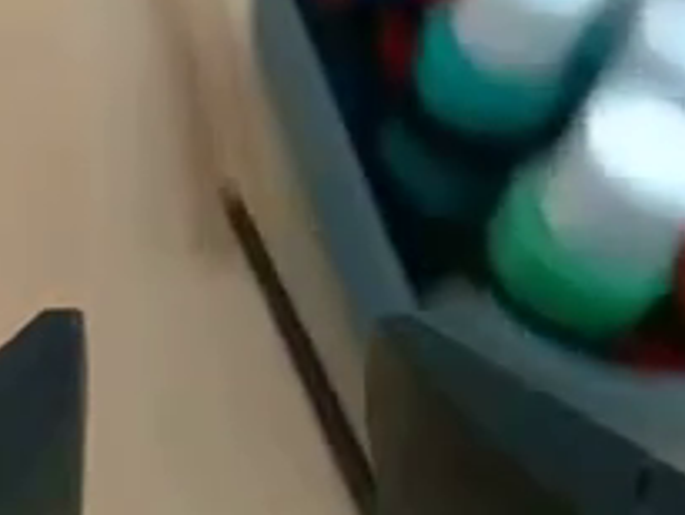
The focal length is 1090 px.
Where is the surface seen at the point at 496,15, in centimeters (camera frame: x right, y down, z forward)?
(3.0, -5.0, 23.0)

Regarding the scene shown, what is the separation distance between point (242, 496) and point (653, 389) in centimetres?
9.9

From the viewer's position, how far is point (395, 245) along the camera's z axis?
259mm

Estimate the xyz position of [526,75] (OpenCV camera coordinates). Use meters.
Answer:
(0.037, -0.038, 0.237)

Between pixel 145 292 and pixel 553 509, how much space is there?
21.9 cm

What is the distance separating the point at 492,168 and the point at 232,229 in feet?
0.265

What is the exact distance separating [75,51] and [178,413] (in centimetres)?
12.5

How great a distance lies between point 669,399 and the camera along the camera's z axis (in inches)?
7.95

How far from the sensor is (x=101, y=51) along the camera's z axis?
12.80 inches

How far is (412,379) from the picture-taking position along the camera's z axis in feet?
0.300

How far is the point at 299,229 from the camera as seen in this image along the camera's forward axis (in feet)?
1.001

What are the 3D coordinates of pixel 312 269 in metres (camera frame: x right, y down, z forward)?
(-0.009, 0.003, 0.298)

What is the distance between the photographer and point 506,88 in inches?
9.41

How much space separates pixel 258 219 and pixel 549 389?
0.401 feet

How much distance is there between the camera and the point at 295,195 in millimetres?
311

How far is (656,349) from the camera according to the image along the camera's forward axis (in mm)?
233

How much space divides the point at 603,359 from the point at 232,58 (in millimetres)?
162

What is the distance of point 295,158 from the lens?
1.011 feet
